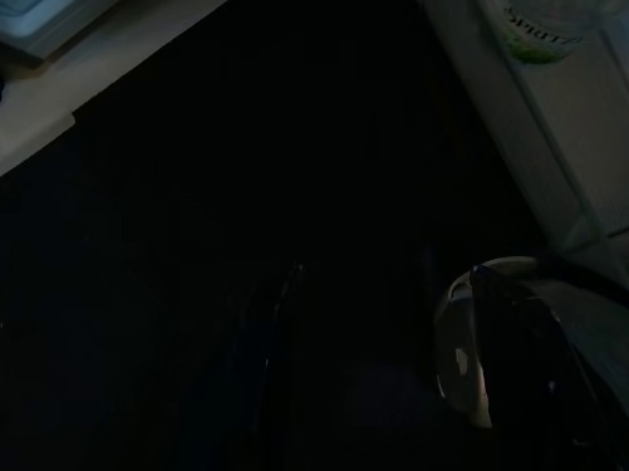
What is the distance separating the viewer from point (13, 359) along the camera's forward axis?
0.57 m

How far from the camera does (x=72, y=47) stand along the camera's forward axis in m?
0.56

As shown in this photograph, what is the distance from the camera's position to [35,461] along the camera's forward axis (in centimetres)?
58.6

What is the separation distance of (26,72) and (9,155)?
0.09m

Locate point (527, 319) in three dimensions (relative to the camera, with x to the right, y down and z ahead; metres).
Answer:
(0.036, 0.014, 0.084)

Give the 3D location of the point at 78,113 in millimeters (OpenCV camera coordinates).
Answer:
(-252, -131, 559)

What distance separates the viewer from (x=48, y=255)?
1.842 feet

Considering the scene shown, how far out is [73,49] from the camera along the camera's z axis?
1.834ft

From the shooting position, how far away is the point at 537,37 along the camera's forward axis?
0.24m

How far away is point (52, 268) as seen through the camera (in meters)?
0.56

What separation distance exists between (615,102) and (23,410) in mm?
644

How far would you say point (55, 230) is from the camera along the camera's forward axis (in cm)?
56.0

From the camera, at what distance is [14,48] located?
52.5 centimetres

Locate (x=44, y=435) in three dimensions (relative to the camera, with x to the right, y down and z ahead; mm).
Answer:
(-294, 218, 582)

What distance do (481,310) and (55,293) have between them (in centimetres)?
55.3
